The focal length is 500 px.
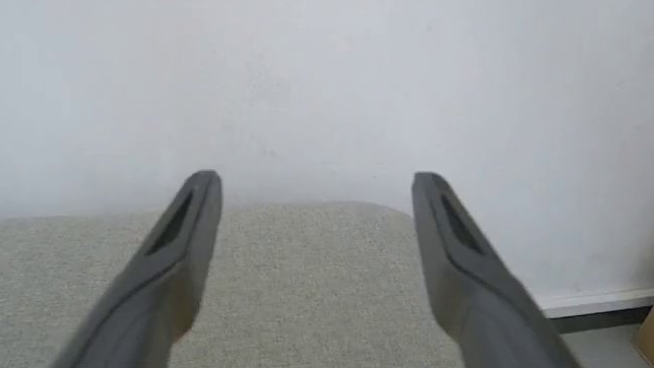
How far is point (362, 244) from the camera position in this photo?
41.6cm

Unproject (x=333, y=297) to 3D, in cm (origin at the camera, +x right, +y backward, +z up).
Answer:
(0.4, -35.9, -7.7)

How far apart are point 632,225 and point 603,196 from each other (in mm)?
87

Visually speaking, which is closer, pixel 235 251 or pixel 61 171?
pixel 235 251

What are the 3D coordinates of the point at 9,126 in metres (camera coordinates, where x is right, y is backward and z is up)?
(-0.301, -0.461, 0.054)

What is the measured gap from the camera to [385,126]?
538 mm

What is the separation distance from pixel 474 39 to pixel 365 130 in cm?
14.7

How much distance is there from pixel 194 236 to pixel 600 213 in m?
0.71

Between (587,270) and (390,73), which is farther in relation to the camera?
(587,270)

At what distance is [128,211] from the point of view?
542mm

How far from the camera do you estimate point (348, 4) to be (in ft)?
1.47

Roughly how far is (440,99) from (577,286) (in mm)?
420

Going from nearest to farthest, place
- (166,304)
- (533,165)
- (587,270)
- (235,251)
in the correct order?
(166,304) < (235,251) < (533,165) < (587,270)

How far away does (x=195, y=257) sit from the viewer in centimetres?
9.2

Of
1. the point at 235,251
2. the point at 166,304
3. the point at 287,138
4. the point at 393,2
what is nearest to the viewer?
the point at 166,304

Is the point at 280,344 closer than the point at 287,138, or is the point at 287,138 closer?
the point at 280,344

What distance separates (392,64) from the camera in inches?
19.45

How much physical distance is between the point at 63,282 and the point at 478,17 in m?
0.42

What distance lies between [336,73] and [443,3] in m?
0.12

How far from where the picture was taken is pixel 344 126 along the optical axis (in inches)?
20.83

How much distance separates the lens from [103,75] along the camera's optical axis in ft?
1.47

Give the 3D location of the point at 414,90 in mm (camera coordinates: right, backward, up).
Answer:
(92, -517, 98)

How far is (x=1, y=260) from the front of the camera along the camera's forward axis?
350 millimetres
